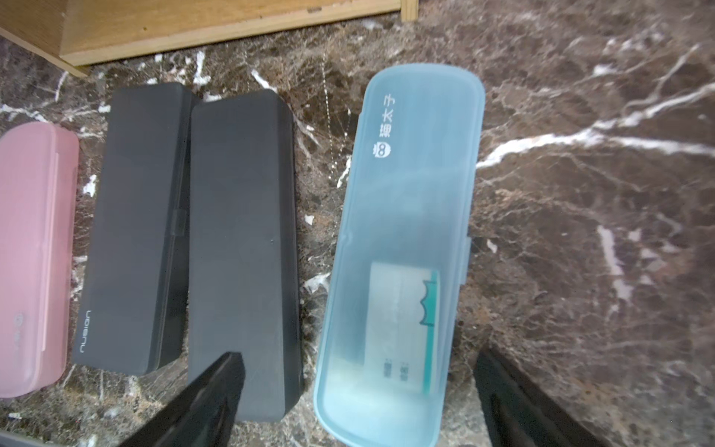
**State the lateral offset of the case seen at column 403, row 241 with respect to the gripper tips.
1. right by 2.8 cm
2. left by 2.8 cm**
1

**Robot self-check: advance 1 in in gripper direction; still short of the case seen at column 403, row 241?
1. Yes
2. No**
1

